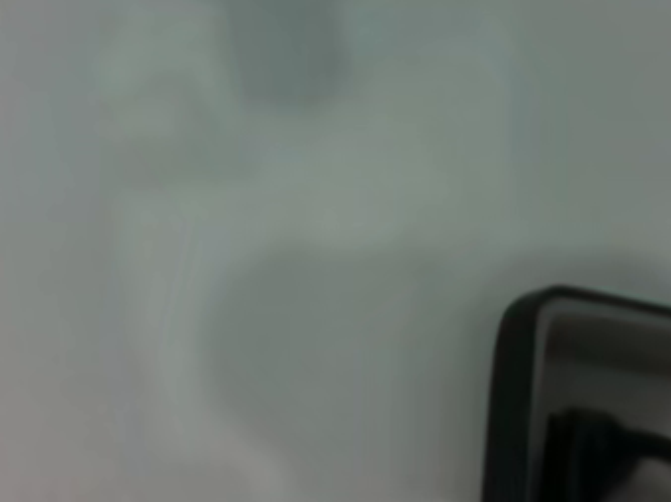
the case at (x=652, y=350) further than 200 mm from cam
yes
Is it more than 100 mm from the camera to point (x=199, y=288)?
yes
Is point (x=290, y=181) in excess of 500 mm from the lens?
no
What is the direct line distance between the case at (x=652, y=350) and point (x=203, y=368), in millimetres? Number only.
99
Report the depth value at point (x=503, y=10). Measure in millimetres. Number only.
277
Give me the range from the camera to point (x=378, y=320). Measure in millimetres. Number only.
251
